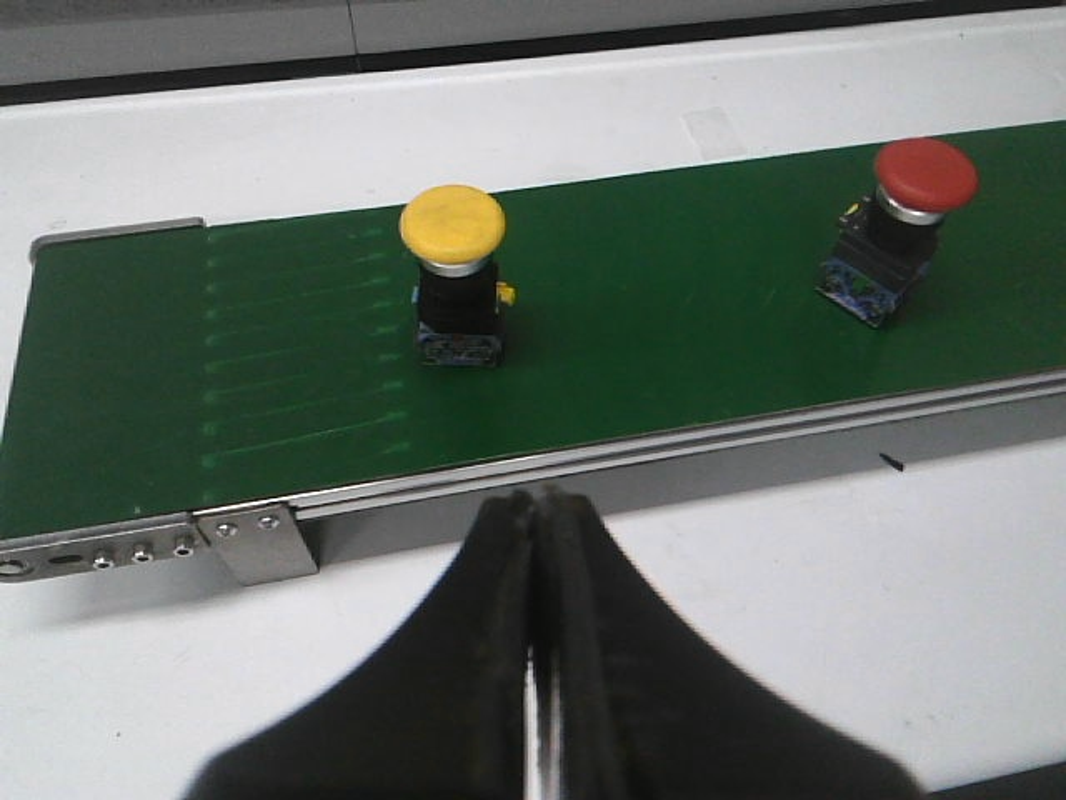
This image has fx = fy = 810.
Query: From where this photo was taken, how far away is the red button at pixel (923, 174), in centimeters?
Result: 31 cm
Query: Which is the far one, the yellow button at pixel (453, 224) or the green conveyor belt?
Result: the green conveyor belt
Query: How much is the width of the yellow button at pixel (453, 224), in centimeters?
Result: 4 cm
